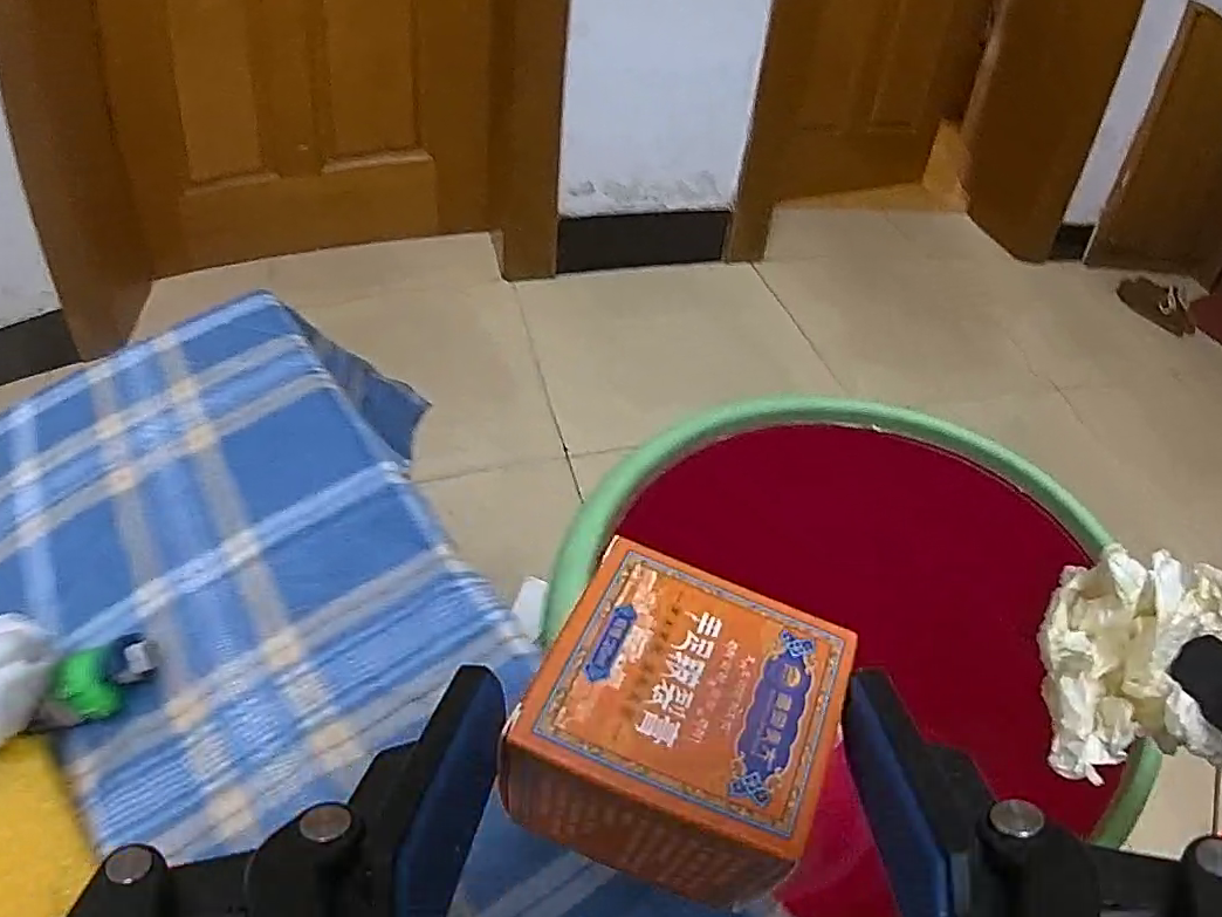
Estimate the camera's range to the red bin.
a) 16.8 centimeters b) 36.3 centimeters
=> b
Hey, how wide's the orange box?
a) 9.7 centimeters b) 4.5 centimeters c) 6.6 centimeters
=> b
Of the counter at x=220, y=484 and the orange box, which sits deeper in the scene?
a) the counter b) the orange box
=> a
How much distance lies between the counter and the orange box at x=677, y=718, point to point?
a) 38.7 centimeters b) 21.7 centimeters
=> b
